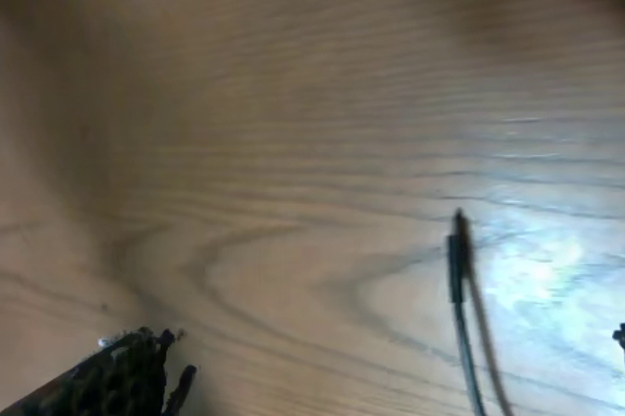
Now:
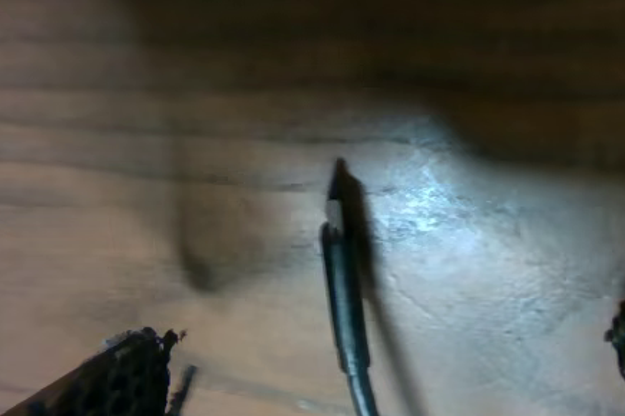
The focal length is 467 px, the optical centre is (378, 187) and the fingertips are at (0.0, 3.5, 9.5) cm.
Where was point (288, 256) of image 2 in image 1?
[431, 254]
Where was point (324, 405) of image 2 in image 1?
[441, 353]
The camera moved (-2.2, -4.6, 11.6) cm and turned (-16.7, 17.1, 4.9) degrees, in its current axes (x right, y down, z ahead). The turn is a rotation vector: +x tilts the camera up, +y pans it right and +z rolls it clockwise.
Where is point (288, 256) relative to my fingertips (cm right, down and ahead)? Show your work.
In image 1: (431, 254)
Lens distortion: small
Corrected for the turn = (431, 254) rotated by (16.7, -17.1, -4.9) degrees = (289, 117)
Disparity in y = 117 - 256 = -139 px
Pixels from centre = 117 - 187 = -70 px
Depth = (focal length × move down - pixels from centre × move ahead) / disparity = (467 × (-4.6) - (-70) × 11.6) / (-139) = (-2148.2 - (-812)) / (-139) = -1336.2 / (-139) = 9.6 cm
Right of the camera = (x - centre x) × depth / focal length = (288 - 378) × 9.6 / 467 = -1.9 cm
Down from the camera = (y - centre y) × depth / focal length = (256 - 187) × 9.6 / 467 = 1.4 cm
Offset = (right, down, depth) - fingertips = (-1.9, 1.4, 9.6) - (0.0, 3.5, 9.5) = (-1.9, -2.1, 0.1) cm
Between the fingers? maybe
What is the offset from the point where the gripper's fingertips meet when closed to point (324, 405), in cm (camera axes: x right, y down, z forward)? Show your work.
In image 1: (441, 353)
Lens distortion: small
Corrected for the turn = (441, 353) rotated by (16.7, -17.1, -4.9) degrees = (308, 210)
Disparity in y = 210 - 405 = -195 px
Pixels from centre = 210 - 187 = 23 px
Depth = (focal length × move down - pixels from centre × move ahead) / disparity = (467 × (-4.6) - 23 × 11.6) / (-195) = (-2148.2 - 266.8) / (-195) = -2415 / (-195) = 12.4 cm
Right of the camera = (x - centre x) × depth / focal length = (324 - 378) × 12.4 / 467 = -1.4 cm
Down from the camera = (y - centre y) × depth / focal length = (405 - 187) × 12.4 / 467 = 5.8 cm
Offset = (right, down, depth) - fingertips = (-1.4, 5.8, 12.4) - (0.0, 3.5, 9.5) = (-1.4, 2.3, 2.9) cm
Between the fingers? no
